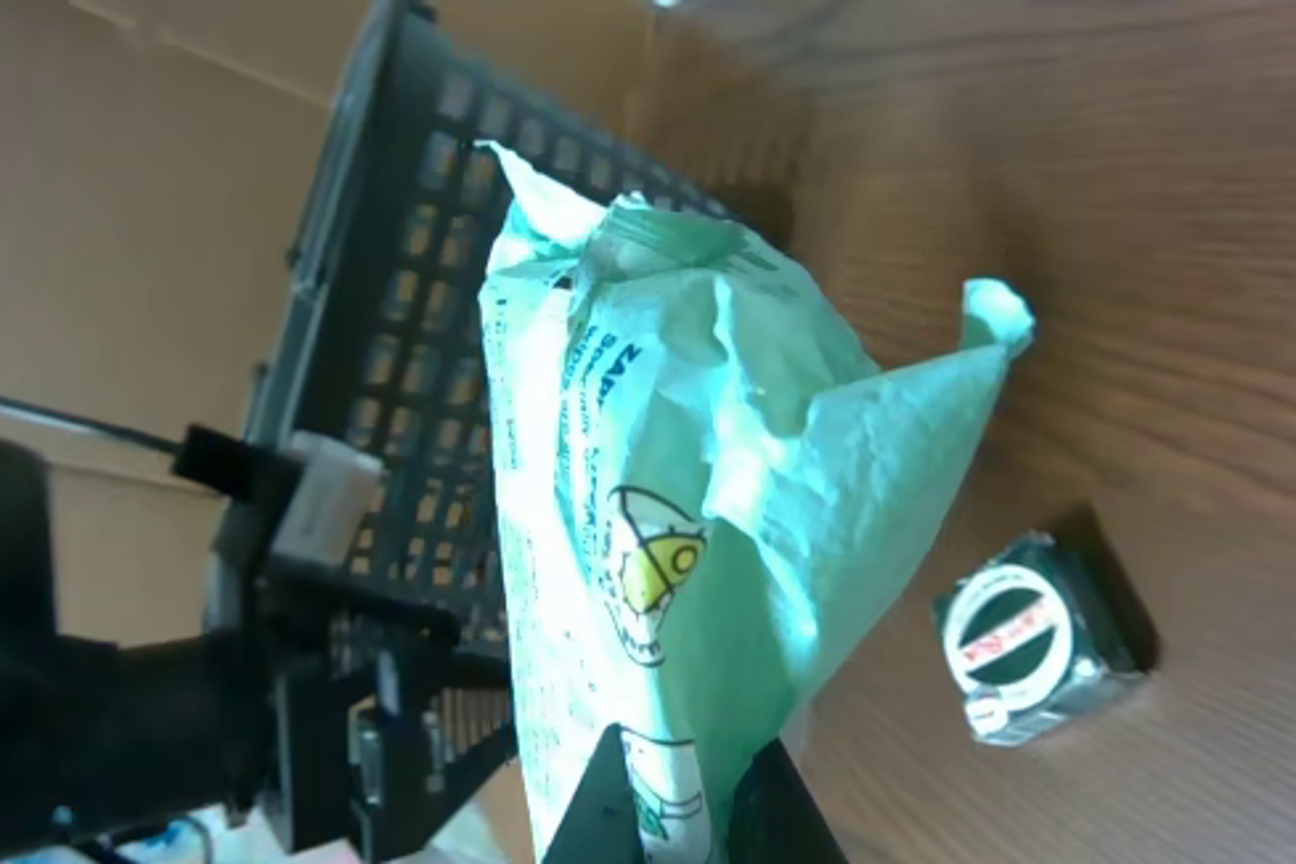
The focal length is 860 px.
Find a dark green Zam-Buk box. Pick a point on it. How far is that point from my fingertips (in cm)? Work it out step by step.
Where the fingertips would meet: pixel (666, 789), depth ≈ 9.5 cm
Dark green Zam-Buk box: pixel (1050, 640), depth ≈ 31.6 cm
Forward = object depth - fingertip depth = 31.6 - 9.5 = 22.1 cm
Right of the fingertips ≈ 14.1 cm
Down from the fingertips ≈ 2.7 cm
Straight-line distance = √(forward² + right² + down²) = √(22.1² + 14.1² + 2.7²) = 26.4 cm
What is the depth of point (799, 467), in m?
0.094
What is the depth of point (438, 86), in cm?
43.9
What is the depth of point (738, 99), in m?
0.701
